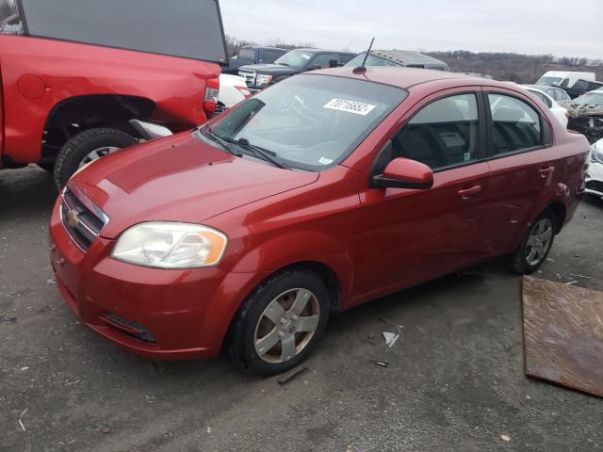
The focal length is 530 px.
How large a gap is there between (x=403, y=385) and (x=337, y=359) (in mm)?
421

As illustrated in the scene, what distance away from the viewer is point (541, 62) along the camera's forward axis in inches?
2149

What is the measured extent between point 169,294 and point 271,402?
2.74 feet

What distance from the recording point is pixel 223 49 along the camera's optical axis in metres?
5.73

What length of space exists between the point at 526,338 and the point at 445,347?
2.17 feet

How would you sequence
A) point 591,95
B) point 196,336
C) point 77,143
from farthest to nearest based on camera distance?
point 591,95
point 77,143
point 196,336

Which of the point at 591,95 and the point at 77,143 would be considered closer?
the point at 77,143

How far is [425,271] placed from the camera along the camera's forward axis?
371 centimetres

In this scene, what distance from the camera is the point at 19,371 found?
2832 millimetres

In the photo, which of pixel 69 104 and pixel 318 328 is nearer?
pixel 318 328

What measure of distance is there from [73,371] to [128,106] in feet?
9.51

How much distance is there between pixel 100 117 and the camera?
203 inches

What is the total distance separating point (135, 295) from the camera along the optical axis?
249 centimetres

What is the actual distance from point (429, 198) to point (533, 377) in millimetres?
1279

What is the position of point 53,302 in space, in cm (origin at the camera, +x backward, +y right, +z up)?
(-353, -164, -51)

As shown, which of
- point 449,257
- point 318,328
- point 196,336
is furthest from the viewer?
point 449,257

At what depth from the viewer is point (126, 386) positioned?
2.81 meters

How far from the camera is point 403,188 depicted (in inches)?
126

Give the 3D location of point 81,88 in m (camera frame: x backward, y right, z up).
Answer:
(-4.55, -1.88, 1.17)

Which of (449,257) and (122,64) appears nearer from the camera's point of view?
(449,257)

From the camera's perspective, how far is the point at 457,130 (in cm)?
369

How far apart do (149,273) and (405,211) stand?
5.29 ft

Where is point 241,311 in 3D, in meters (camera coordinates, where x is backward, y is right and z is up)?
(-2.72, -0.31, -0.44)
